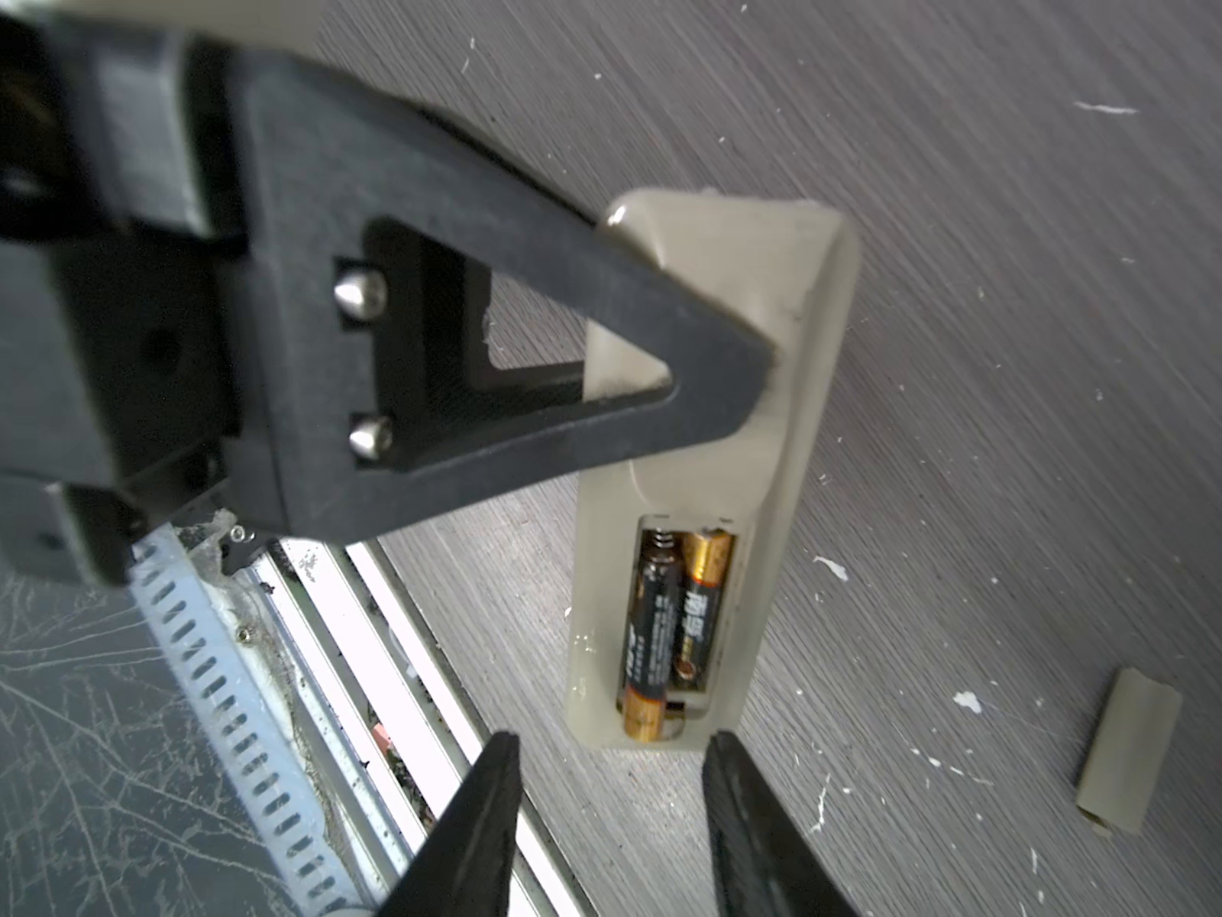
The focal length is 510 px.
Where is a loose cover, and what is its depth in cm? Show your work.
Position in the image: (1129, 749)
Edge pixels: (1100, 827), (1151, 679)
Span in pixels = sqrt((1151 - 1100)^2 + (827 - 679)^2) = 157 px
Physical span: about 5.9 cm
Distance from the camera = focal length * physical span / span in pixels = 510 * 5.9 / 157 = 19.2 cm
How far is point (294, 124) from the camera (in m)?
0.063
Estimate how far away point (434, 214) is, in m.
0.070
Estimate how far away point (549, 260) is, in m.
0.075
